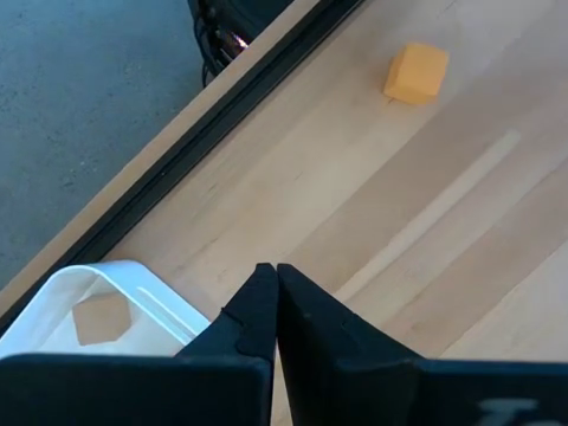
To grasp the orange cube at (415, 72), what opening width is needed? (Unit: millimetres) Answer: around 38 mm
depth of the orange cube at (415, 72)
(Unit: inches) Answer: around 10.4 in
